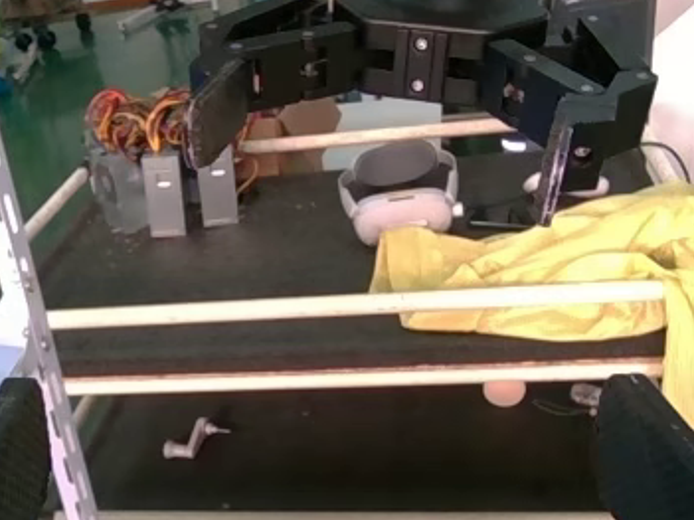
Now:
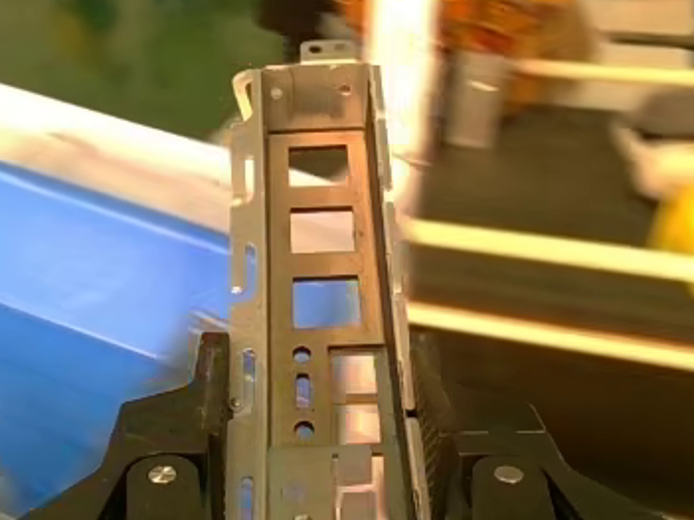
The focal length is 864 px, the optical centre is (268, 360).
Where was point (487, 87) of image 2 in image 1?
[217, 172]
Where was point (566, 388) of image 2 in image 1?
[352, 416]
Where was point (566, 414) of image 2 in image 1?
[353, 439]
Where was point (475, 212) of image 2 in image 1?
[222, 283]
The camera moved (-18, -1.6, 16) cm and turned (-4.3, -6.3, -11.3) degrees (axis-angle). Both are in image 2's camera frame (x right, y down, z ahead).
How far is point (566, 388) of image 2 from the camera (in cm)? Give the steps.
Same point in image 1: (352, 416)
Lens distortion: small
Without the rotation = (352, 416) rotated by (4.3, 6.3, 11.3) degrees = (442, 377)
Disparity in x = 442 - 566 = -124 px
Pixels from centre = 442 - 268 = 174 px
Depth = (focal length × move right - pixels from centre × move ahead) / disparity = (864 × (-18) - 174 × 16) / (-124) = (-15552 - 2784) / (-124) = -18336 / (-124) = 147.9 cm
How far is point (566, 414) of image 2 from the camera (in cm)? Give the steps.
Same point in image 1: (353, 439)
Lens distortion: small
Without the rotation = (353, 439) rotated by (4.3, 6.3, 11.3) degrees = (438, 400)
Disparity in x = 438 - 566 = -128 px
Pixels from centre = 438 - 268 = 170 px
Depth = (focal length × move right - pixels from centre × move ahead) / disparity = (864 × (-18) - 170 × 16) / (-128) = (-15552 - 2720) / (-128) = -18272 / (-128) = 142.8 cm
